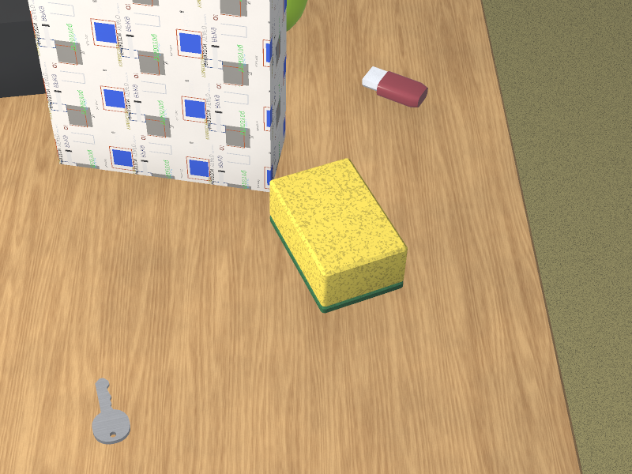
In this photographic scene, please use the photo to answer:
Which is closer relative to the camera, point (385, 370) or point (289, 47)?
point (385, 370)

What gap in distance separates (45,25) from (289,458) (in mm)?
322

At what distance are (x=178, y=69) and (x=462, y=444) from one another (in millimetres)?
305

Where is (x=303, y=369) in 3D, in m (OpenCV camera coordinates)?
(-0.008, 0.084, 0.744)

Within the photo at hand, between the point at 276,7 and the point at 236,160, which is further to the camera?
the point at 236,160

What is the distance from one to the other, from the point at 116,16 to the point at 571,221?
1444 millimetres

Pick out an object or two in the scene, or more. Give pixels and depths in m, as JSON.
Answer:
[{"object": "sponge", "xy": [337, 235], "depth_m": 0.766}]

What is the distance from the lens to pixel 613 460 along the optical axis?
1.742 metres

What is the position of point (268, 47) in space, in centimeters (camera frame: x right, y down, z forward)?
(-3.1, -12.2, 74.8)

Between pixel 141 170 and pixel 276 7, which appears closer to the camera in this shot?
pixel 276 7

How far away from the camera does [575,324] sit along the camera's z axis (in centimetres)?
191.3

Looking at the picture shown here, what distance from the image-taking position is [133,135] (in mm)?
827

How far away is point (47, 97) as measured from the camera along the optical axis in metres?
0.813

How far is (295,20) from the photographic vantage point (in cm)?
94.1

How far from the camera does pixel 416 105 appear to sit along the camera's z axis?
2.977ft

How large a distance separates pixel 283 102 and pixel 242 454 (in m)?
0.272

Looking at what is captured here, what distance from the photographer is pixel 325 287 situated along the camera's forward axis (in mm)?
753

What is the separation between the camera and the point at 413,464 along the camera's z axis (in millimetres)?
699
